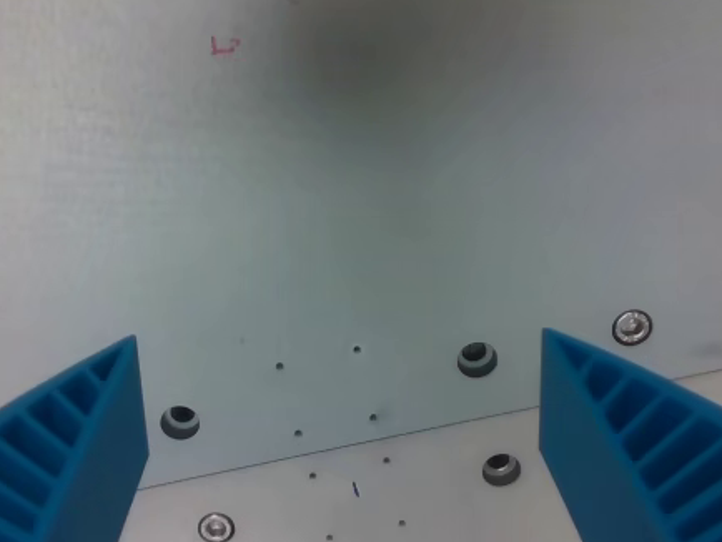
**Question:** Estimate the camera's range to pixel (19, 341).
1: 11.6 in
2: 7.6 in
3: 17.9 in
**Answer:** 3

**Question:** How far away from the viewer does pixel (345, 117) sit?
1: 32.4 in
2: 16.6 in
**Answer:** 2

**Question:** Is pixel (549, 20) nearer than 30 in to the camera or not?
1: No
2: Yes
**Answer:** 2

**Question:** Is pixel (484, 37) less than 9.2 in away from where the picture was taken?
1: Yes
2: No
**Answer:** 2

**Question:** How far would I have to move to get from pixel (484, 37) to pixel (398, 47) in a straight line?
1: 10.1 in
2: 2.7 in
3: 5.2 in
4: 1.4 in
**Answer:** 4

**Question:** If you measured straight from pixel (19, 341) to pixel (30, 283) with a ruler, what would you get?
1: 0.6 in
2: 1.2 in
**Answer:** 2

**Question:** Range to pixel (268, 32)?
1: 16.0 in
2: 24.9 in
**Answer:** 1

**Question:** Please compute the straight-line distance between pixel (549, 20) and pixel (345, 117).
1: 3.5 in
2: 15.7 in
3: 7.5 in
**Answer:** 1

